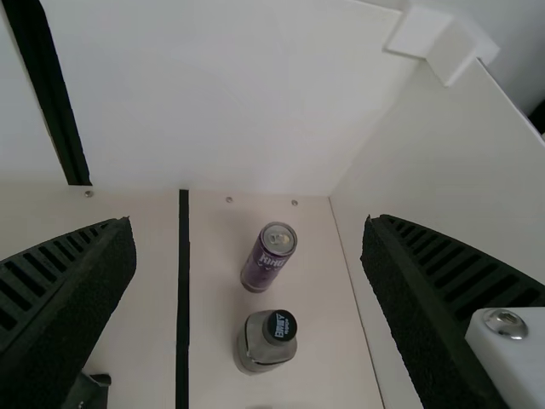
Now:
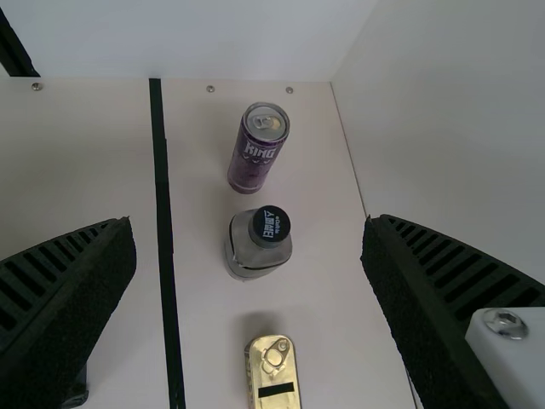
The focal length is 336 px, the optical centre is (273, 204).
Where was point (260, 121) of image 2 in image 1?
[274, 237]
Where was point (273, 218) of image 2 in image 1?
[283, 320]
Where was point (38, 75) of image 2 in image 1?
[91, 184]
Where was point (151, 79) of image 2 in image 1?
[181, 190]
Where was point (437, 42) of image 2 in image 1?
[412, 181]
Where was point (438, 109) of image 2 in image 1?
hidden
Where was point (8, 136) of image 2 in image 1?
[60, 235]
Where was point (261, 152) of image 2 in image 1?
[273, 262]
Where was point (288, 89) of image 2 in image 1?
[293, 202]
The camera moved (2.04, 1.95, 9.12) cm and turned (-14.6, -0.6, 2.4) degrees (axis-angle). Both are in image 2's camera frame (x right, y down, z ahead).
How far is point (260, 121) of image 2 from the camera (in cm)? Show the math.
Match in image 1: (274, 237)
Lens distortion: small
With the camera's turn undone = (274, 237) rotated by (14.6, 0.6, -2.4) degrees = (277, 151)
Disparity in y = 151 - 121 = 30 px
Pixels from centre = 151 - 204 = -53 px
Depth = (focal length × move down - pixels from centre × move ahead) / disparity = (336 × 1.95 - (-53) × 9.12) / 30 = (655.2 - (-483.36)) / 30 = 1138.56 / 30 = 38.0 cm
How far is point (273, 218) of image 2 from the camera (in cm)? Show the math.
Match in image 1: (283, 320)
Lens distortion: small
With the camera's turn undone = (283, 320) rotated by (14.6, 0.6, -2.4) degrees = (289, 230)
Disparity in x = 289 - 273 = 16 px
Pixels from centre = 289 - 273 = 16 px
Depth = (focal length × move right - pixels from centre × move ahead) / disparity = (336 × 2.04 - 16 × 9.12) / 16 = (685.44 - 145.92) / 16 = 539.52 / 16 = 33.7 cm
